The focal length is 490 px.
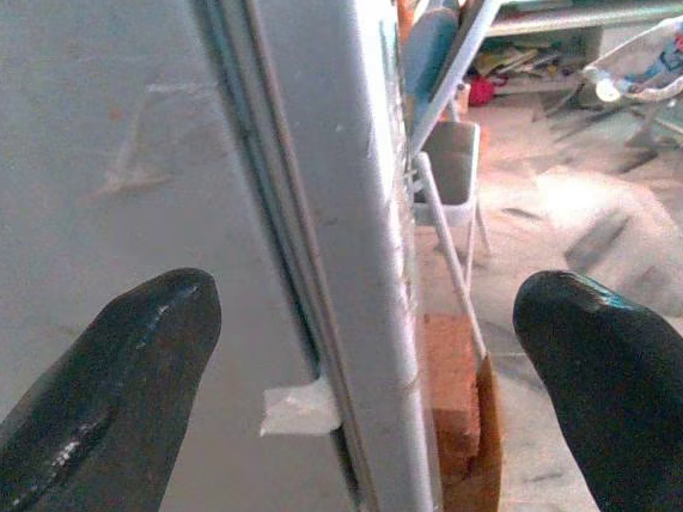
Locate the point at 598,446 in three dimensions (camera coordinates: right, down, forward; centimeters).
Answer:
(4.1, 3.0, 7.6)

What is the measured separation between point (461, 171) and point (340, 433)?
0.739 m

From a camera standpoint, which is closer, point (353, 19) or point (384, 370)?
point (353, 19)

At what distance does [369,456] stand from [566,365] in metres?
0.171

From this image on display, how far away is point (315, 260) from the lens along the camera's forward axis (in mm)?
161

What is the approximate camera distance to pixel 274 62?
125 millimetres

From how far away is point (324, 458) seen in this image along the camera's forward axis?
0.823 feet

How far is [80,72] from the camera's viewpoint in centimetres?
13.6

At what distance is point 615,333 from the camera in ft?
0.234

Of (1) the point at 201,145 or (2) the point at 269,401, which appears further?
(2) the point at 269,401

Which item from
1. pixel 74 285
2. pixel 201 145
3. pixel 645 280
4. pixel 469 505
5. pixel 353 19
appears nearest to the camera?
pixel 353 19

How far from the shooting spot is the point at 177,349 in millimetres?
80

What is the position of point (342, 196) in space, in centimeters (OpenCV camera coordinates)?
(0.0, -1.8, 14.6)

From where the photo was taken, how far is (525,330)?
0.328ft

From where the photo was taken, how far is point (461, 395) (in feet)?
2.481

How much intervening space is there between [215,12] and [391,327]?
0.116 meters

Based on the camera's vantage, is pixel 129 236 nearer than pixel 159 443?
No

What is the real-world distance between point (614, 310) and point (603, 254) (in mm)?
1340

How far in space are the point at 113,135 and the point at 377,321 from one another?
106 millimetres

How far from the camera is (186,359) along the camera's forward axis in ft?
0.279

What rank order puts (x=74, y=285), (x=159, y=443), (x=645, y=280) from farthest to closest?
(x=645, y=280) > (x=74, y=285) > (x=159, y=443)

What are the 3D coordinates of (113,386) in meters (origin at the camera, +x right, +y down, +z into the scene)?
(-0.029, 0.017, 0.061)

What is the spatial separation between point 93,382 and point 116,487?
0.047 feet
